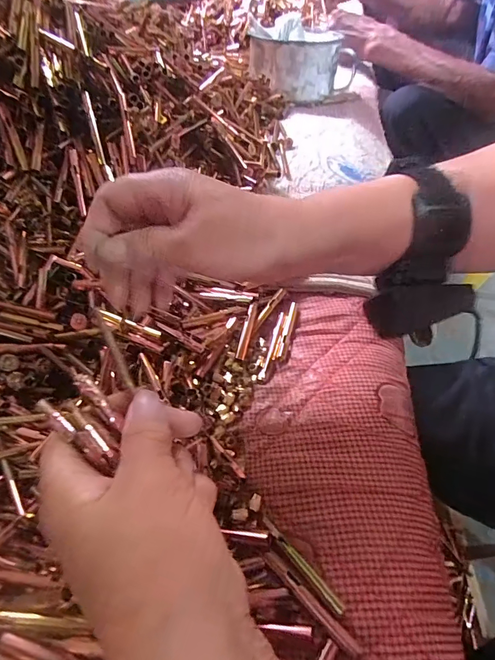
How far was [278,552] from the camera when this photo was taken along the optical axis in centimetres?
20.9

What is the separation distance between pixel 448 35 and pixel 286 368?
3.356 ft

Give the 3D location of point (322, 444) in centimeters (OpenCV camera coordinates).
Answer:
(4.8, 7.4, 25.3)

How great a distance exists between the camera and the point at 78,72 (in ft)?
1.109

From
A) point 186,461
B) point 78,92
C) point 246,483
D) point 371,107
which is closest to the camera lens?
point 186,461

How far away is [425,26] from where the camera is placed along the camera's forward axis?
89.9 centimetres

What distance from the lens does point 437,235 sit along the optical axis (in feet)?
0.750

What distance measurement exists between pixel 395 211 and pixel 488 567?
2.192 feet

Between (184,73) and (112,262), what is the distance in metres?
0.316

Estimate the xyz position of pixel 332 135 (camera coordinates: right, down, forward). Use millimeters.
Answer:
(112, -255, 512)

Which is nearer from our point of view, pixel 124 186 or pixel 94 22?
pixel 124 186

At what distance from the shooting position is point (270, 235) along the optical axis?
0.201m

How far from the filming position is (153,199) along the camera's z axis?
0.208 m

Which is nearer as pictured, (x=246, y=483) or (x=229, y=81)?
(x=246, y=483)

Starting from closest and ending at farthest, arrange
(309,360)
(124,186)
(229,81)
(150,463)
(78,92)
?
1. (150,463)
2. (124,186)
3. (309,360)
4. (78,92)
5. (229,81)

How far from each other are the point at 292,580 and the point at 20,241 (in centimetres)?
33.0

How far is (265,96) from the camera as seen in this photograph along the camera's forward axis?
0.551m

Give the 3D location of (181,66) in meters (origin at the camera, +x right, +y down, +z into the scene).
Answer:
(-0.073, -0.288, 0.428)

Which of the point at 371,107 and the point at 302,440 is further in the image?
the point at 371,107

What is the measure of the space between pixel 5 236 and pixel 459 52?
1102mm

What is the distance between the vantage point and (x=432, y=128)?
688mm

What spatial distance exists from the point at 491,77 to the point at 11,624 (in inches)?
33.31

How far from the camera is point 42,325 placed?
297 millimetres
